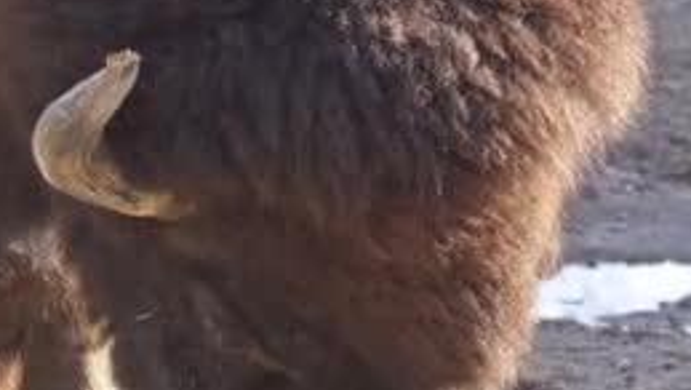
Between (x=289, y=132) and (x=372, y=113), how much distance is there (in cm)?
14

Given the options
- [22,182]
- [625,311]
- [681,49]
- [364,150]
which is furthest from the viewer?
[681,49]

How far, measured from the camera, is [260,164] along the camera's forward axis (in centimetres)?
932

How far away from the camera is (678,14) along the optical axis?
73.6 ft

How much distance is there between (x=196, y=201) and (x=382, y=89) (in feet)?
1.77

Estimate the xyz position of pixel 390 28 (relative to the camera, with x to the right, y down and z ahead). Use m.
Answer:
(0.06, -0.23, 9.27)

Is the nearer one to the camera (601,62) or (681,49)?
(601,62)

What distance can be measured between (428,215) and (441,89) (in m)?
0.18

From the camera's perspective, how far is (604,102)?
965cm

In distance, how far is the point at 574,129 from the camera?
30.9 feet

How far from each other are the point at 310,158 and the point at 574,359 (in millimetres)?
6328

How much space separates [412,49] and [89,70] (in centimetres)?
77

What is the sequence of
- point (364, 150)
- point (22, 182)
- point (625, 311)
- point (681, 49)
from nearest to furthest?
point (364, 150), point (22, 182), point (625, 311), point (681, 49)

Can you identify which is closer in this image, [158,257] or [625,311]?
[158,257]

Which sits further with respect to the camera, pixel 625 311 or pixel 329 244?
pixel 625 311

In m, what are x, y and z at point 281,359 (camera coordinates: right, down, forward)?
(-0.09, 0.24, 9.66)

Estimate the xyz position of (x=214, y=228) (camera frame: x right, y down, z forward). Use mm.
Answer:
(-192, 49, 9686)

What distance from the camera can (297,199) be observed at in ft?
30.5

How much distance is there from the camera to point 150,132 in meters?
9.51

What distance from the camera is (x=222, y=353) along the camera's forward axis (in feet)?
32.5

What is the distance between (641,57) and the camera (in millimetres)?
9990

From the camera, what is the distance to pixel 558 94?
9.40 metres

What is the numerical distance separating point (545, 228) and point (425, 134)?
0.45 metres
